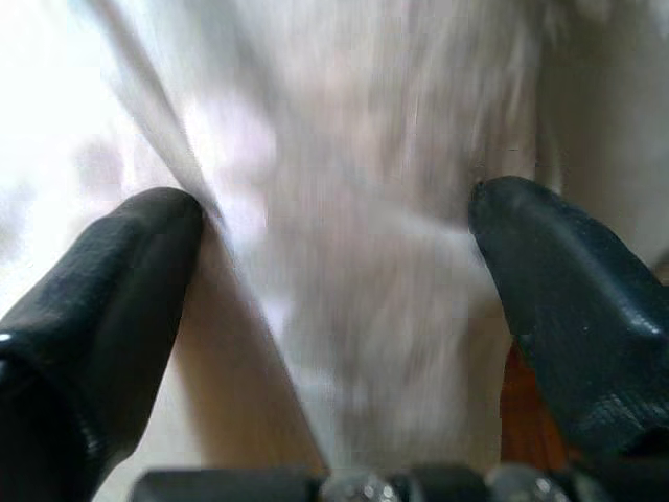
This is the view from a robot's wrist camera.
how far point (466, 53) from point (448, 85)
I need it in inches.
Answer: 0.3
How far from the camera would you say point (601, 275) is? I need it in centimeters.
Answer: 6.1
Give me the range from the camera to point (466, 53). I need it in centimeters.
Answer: 9.6
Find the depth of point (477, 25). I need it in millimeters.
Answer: 96
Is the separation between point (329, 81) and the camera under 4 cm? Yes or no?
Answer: no
